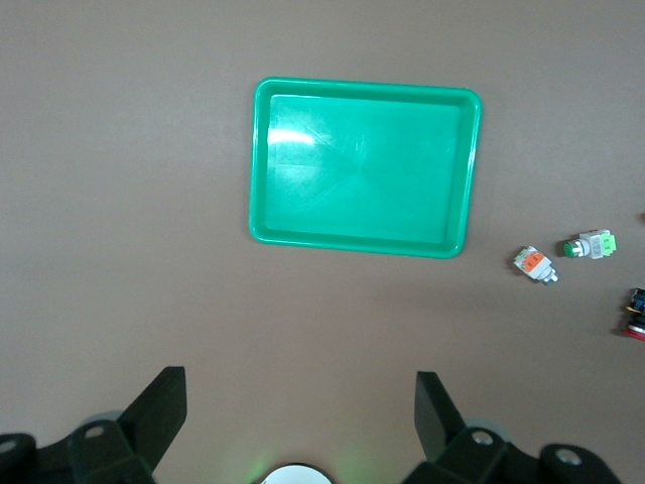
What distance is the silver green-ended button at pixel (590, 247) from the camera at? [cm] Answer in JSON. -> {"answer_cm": 59}
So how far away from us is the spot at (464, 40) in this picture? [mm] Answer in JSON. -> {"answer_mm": 575}
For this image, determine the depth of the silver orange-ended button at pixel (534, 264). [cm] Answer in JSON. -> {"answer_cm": 60}
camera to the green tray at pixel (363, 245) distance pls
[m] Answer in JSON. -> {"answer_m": 0.62}
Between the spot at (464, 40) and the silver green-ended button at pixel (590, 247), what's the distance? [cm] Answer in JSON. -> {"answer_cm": 36}
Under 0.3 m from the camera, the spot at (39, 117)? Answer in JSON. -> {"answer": false}
